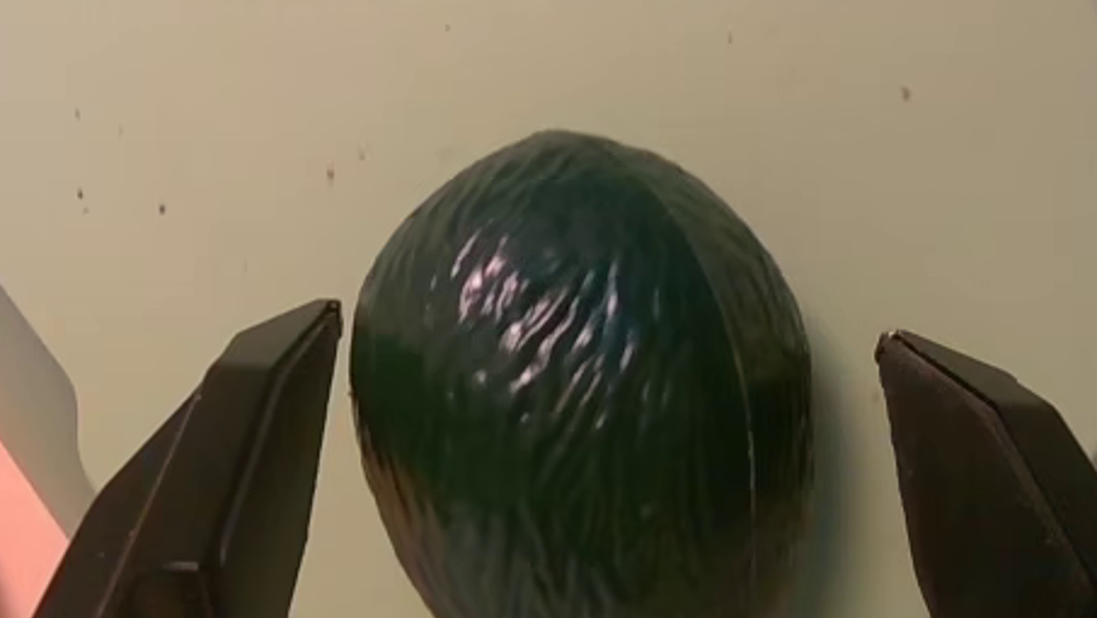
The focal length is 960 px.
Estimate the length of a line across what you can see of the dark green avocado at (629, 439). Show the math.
Physical size ~ 5.4 cm
Endpoints: (359, 439), (810, 439)
Apparent size = 810 - 359 = 451 px
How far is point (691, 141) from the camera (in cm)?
14.8
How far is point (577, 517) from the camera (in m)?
0.10
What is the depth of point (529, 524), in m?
0.10
